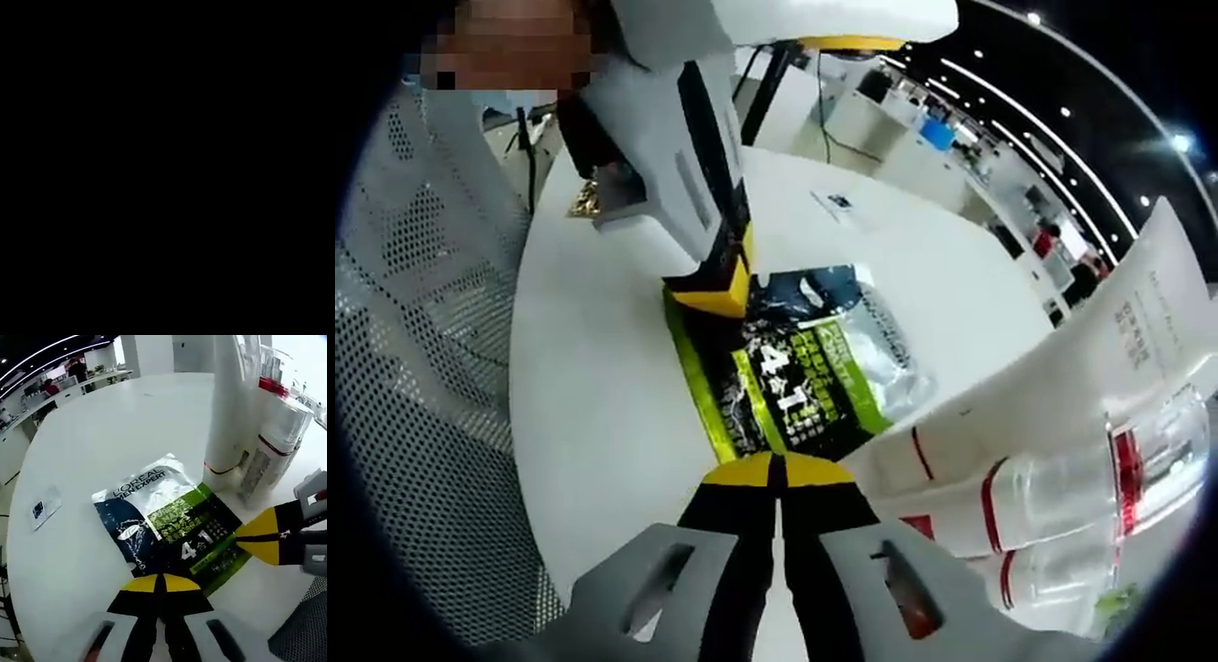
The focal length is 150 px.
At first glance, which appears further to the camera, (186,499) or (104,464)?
(104,464)

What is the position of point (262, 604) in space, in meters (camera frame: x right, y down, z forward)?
(0.095, 0.097, 0.090)

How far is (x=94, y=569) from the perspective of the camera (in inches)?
4.81

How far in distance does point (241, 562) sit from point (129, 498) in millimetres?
134

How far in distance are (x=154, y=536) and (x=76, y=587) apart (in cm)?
9.8

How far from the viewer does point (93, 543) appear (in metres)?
0.139

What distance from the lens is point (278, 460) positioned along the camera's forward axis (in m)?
0.090

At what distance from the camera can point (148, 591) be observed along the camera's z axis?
0.247 ft

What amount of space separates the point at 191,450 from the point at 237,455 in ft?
0.325

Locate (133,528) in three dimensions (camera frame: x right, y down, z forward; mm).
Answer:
(-30, 29, 142)

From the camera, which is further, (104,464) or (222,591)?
(104,464)

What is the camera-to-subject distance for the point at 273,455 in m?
0.089

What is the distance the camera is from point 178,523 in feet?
0.469

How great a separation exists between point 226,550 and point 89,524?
0.476 feet

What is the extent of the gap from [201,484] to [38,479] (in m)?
0.288

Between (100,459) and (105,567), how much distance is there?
0.538 feet

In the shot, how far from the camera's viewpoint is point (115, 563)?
0.126m

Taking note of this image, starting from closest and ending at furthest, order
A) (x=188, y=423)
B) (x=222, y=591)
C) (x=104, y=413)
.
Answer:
(x=222, y=591) < (x=188, y=423) < (x=104, y=413)

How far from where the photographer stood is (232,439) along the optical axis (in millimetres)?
105

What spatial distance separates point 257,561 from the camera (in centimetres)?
11.6

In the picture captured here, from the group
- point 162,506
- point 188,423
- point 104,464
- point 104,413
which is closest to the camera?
point 162,506

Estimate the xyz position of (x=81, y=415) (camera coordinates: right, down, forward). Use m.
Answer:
(-0.267, -0.282, 0.385)
